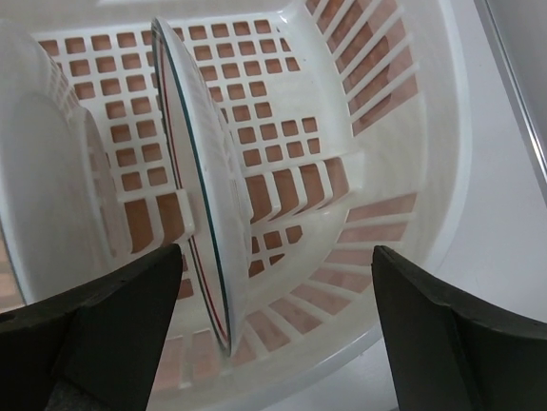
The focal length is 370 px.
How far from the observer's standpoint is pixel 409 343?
0.335 ft

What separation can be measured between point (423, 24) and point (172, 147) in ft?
0.731

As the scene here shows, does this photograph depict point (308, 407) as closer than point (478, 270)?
Yes

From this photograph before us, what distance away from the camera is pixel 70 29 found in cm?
33.7

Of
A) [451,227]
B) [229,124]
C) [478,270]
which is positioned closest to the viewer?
[451,227]

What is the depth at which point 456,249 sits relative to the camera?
0.395m

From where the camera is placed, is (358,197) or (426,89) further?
(358,197)

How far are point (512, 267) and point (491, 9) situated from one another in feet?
1.115

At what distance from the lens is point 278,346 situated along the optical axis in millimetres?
213

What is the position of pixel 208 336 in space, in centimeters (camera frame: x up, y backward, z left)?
(-9.8, -28.2, 4.8)

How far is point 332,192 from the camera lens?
0.322 m

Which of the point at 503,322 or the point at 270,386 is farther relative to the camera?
the point at 270,386

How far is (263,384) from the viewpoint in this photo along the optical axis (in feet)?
0.583

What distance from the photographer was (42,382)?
7.0 centimetres

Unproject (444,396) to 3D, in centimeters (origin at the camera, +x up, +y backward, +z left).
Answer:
(-4.1, -7.8, -3.7)

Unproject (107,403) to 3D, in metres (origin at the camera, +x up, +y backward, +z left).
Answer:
(-0.049, -0.094, 0.041)

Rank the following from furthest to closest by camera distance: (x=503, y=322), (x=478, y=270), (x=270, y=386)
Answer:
(x=478, y=270)
(x=270, y=386)
(x=503, y=322)

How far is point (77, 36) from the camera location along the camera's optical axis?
33.9 cm

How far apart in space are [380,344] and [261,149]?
223 mm

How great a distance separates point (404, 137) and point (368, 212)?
66mm

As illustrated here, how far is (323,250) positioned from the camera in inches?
13.31

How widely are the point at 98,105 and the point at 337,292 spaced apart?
0.259 metres

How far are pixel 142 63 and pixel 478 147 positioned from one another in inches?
14.58
